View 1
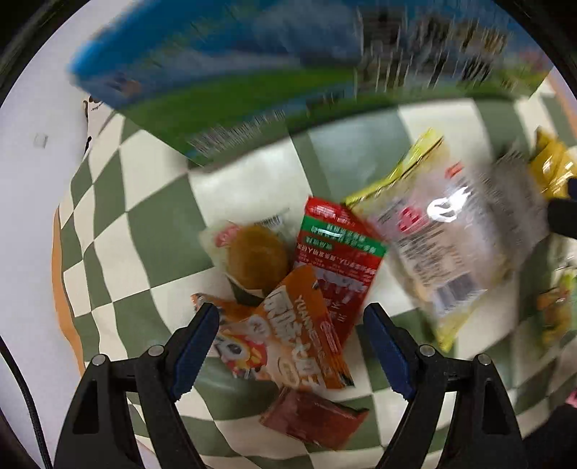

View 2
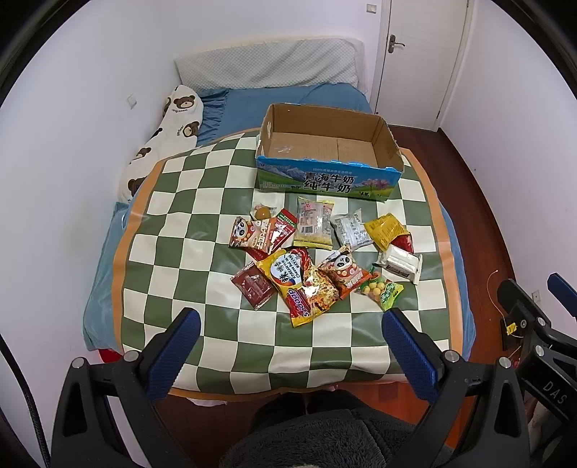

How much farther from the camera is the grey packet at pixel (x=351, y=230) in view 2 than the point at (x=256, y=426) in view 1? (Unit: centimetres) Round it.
34 cm

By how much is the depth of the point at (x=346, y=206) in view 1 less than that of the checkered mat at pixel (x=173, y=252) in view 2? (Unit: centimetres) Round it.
37 cm

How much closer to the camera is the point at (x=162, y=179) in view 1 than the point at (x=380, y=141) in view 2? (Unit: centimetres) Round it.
39 cm

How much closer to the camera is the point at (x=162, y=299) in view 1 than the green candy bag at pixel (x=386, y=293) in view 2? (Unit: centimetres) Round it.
26 cm

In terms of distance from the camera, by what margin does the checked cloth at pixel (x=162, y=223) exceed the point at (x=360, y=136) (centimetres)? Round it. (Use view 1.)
approx. 5 cm

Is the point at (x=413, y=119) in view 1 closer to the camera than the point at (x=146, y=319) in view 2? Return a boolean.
true

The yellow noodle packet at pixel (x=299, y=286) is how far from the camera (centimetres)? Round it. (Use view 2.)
approx. 46 cm

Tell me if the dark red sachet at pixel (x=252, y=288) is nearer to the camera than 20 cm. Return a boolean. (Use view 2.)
false

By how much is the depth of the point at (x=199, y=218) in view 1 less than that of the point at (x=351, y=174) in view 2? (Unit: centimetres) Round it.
31 cm

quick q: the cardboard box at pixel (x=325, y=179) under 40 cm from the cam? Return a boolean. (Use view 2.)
false

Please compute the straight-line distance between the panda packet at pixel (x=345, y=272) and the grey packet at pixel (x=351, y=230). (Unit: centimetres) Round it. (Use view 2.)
approx. 11 cm

